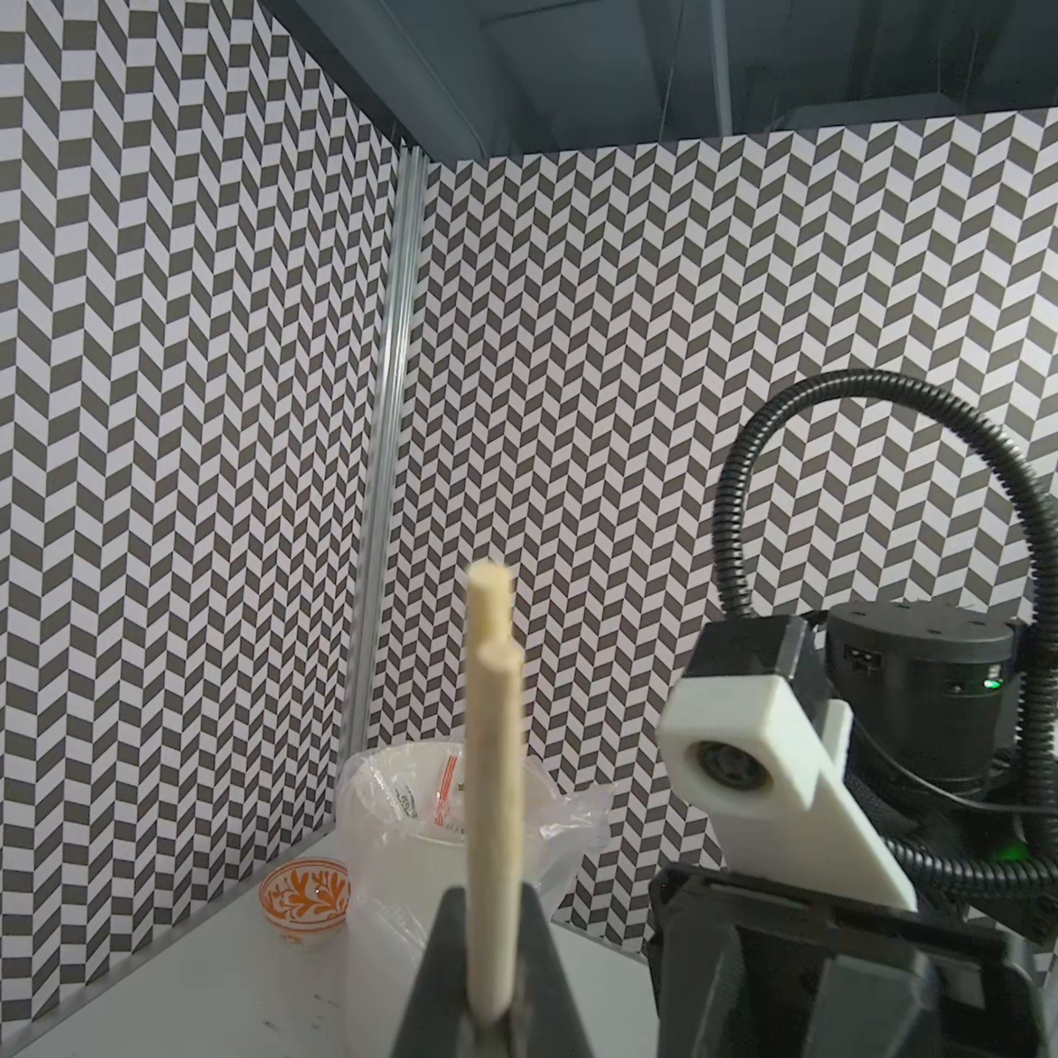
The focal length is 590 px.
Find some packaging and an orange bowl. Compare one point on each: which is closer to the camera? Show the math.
Packaging: pixel (403, 784), depth ≈ 58.0 cm
Orange bowl: pixel (303, 890), depth ≈ 66.1 cm
Comparison: 58.0 < 66.1
Closer: packaging
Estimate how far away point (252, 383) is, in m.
0.646
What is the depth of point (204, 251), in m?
0.571
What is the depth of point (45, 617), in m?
0.493
